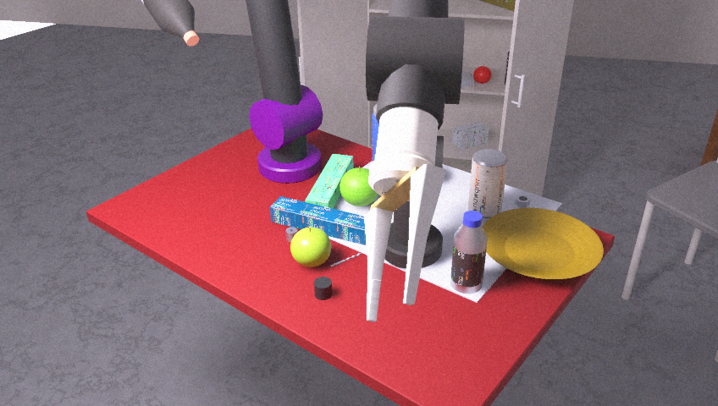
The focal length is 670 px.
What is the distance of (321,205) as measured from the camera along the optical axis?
1310 millimetres

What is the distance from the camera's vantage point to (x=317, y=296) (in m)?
1.122

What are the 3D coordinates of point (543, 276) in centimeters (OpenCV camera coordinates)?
(31.1, 12.4, 113.6)

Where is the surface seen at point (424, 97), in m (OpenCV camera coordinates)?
(0.062, -0.100, 0.637)

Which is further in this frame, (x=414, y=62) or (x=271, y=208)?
(x=271, y=208)

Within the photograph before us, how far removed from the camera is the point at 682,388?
2153mm

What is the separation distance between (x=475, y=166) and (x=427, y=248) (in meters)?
0.200

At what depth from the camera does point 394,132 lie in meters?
0.628

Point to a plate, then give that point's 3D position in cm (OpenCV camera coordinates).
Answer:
(542, 244), at (33.7, 7.5, 123.5)

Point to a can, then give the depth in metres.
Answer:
(488, 182), 1.266 metres

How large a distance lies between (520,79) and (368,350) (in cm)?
152.9

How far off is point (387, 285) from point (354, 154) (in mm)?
468

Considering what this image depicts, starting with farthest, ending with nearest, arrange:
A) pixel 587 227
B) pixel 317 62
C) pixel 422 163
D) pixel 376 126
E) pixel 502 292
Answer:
pixel 317 62 > pixel 376 126 > pixel 587 227 > pixel 502 292 > pixel 422 163

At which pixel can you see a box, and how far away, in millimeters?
(330, 181), 1370 millimeters

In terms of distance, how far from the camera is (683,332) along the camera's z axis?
2362 mm

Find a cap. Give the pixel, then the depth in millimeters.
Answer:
(323,288), 1108 millimeters

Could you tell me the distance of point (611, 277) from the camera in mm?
2618

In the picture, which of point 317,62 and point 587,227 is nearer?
point 587,227

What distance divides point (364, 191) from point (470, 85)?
1494 millimetres

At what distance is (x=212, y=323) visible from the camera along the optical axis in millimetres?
2430

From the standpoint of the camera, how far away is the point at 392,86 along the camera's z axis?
646mm
